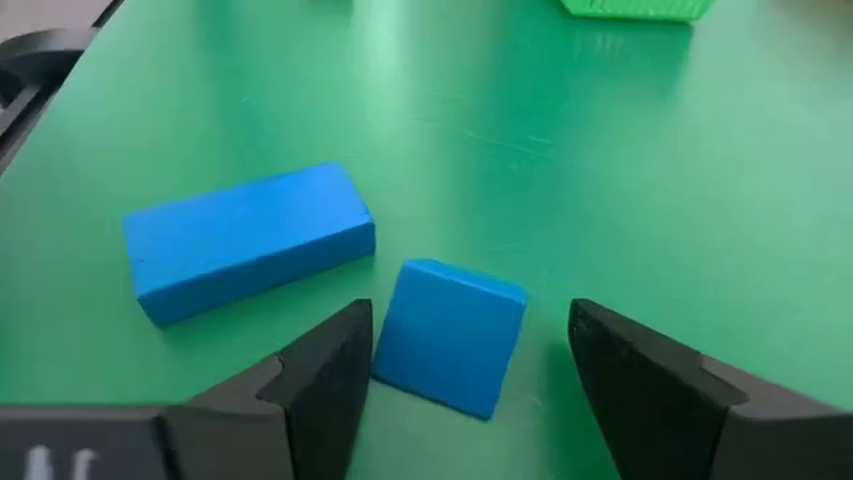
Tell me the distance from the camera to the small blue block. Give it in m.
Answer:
0.101 m
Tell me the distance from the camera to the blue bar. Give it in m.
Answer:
0.105 m
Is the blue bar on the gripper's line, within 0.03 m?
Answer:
no
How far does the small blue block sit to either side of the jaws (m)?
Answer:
left 0.005 m
